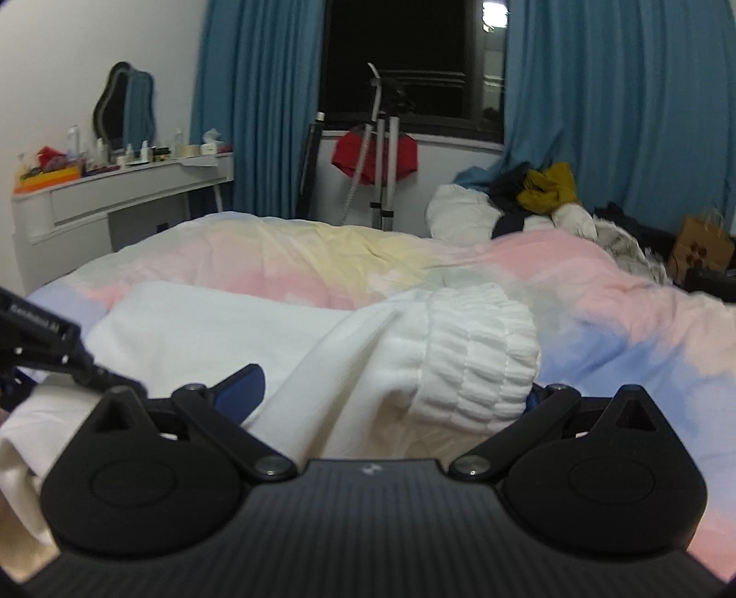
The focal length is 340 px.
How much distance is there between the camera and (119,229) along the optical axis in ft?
5.029

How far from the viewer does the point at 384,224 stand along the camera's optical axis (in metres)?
1.486

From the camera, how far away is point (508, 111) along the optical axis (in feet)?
4.017

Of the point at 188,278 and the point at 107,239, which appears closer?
the point at 188,278

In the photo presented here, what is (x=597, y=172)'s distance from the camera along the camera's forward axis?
1.259 m

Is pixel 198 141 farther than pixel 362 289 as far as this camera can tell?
Yes

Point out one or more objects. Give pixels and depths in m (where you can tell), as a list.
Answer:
- pastel duvet (322, 249): 0.522 m
- gathered elastic waistband (479, 350)

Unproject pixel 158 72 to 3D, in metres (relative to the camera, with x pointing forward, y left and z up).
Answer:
(1.514, 1.378, 1.381)

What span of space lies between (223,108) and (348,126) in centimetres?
87.1

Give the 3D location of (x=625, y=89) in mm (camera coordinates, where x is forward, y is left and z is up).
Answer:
(1052, -1145, 922)

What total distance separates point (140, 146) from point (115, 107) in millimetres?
318

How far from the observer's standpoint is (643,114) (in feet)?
3.467

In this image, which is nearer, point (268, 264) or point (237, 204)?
point (268, 264)

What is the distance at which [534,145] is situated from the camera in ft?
4.201

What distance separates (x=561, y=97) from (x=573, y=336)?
1372 millimetres

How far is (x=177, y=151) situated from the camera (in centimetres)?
178.8

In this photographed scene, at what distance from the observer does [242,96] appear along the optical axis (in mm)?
1773

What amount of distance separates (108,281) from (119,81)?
5.807 ft
